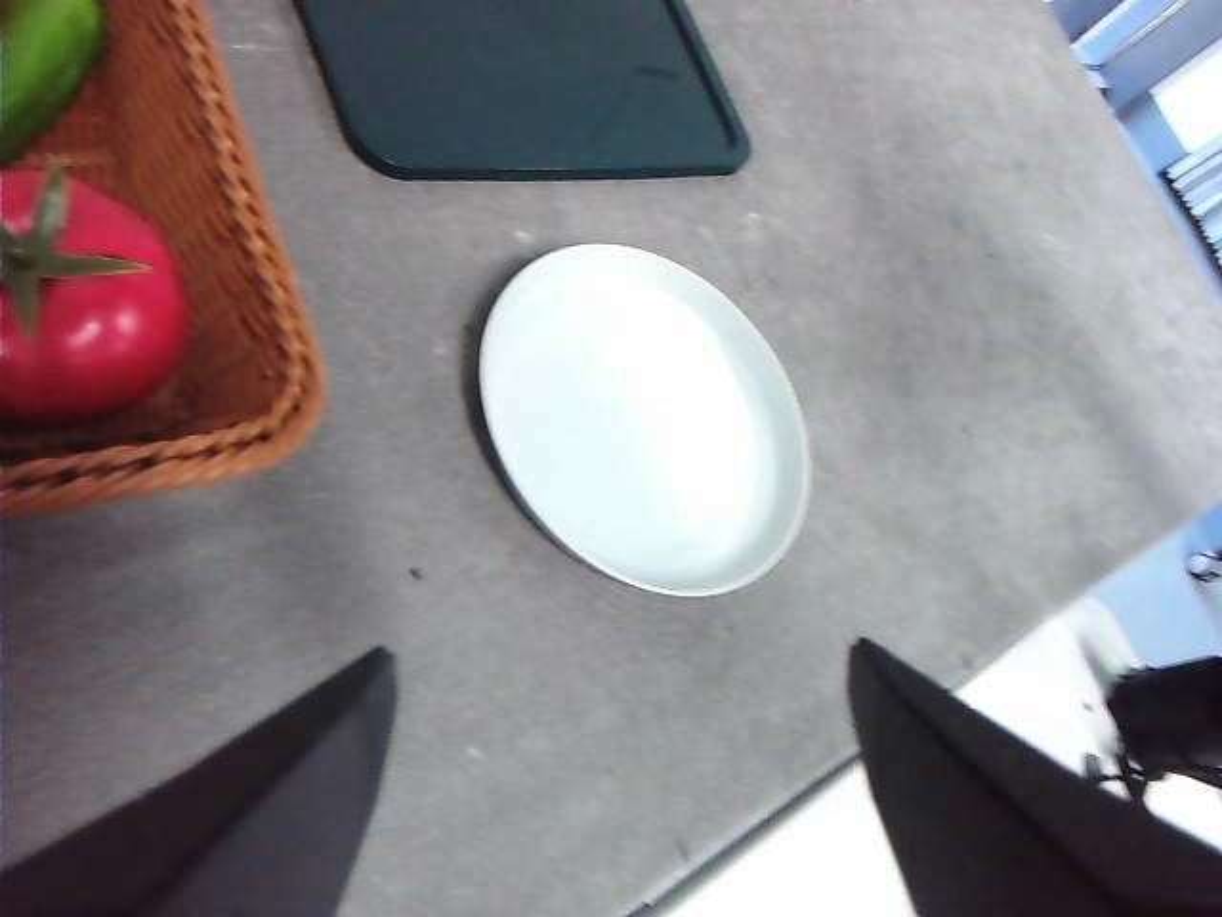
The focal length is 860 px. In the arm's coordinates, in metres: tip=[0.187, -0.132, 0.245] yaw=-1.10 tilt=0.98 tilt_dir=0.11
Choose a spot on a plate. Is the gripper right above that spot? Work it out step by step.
Plate: pixel (644, 413)
Going straight down, the gripper lands at: (321, 848)
Error right in the image ≈ 0.123 m
Error up in the image ≈ 0.206 m
Image right, in the arm's axes = (cos(yaw), sin(yaw)) = (cos(-1.10), sin(-1.10)) = (0.454, -0.891)
Image up, in the arm's axes = (-sin(yaw), cos(yaw)) = (0.891, 0.454)
Move = error right * image right + error up * image up = 0.123 * (0.454, -0.891) + 0.206 * (0.891, 0.454) = (0.239, -0.016) m
Target = tip + move = (0.187, -0.132) + (0.239, -0.016) = (0.426, -0.148) m
Length of the move = sqrt(0.239^2 + (-0.016)^2) = 0.240 m
Lined up (within 0.02 m)? 0.240 >= 0.02, so no
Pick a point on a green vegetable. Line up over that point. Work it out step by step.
Green vegetable: pixel (39, 58)
Going straight down, the gripper lands at: (321, 848)
Error right in the image ≈ -0.152 m
Error up in the image ≈ 0.244 m
Image right, in the arm's axes = (cos(yaw), sin(yaw)) = (cos(-1.10), sin(-1.10)) = (0.454, -0.891)
Image up, in the arm's axes = (-sin(yaw), cos(yaw)) = (0.891, 0.454)
Move = error right * image right + error up * image up = -0.152 * (0.454, -0.891) + 0.244 * (0.891, 0.454) = (0.148, 0.246) m
Target = tip + move = (0.187, -0.132) + (0.148, 0.246) = (0.335, 0.114) m
Length of the move = sqrt(0.148^2 + 0.246^2) = 0.287 m
Lined up to begin with (within 0.02 m)? 0.287 >= 0.02, so no
